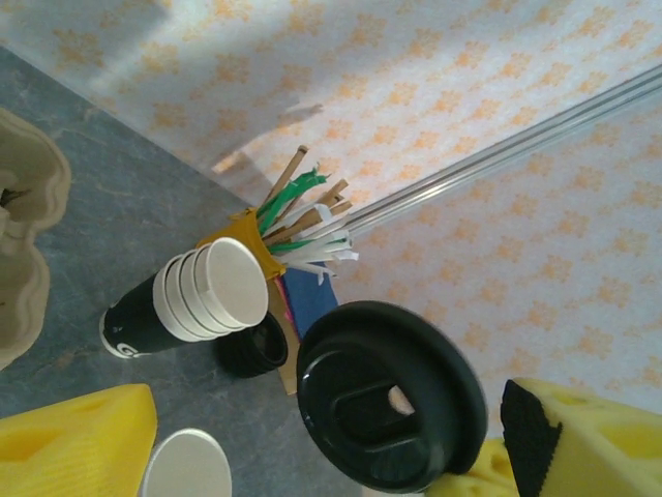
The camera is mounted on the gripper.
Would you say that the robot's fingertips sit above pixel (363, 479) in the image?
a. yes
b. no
a
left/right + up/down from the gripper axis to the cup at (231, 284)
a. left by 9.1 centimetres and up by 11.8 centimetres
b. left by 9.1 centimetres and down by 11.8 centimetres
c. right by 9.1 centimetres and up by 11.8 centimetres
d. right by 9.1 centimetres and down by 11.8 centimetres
b
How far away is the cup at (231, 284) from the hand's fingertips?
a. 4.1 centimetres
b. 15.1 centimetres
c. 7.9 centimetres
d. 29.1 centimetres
d
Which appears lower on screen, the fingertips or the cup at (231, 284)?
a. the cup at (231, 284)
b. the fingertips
b
